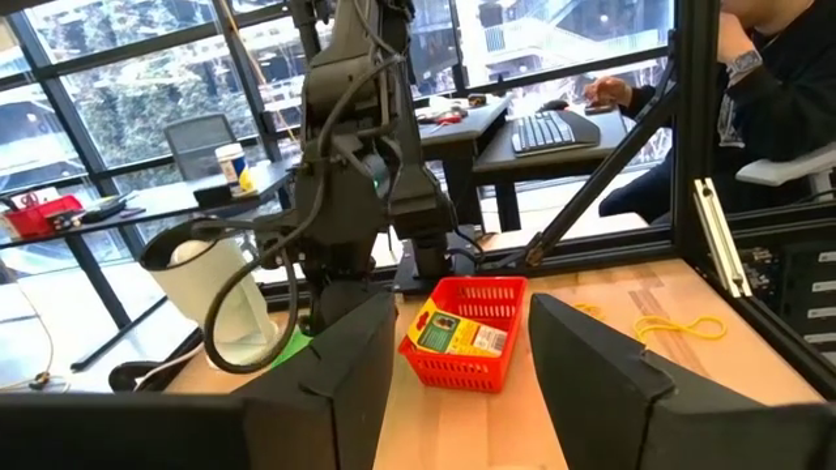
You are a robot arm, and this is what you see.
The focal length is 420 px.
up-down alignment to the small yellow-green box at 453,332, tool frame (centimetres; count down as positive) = 21
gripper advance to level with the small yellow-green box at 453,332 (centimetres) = 32
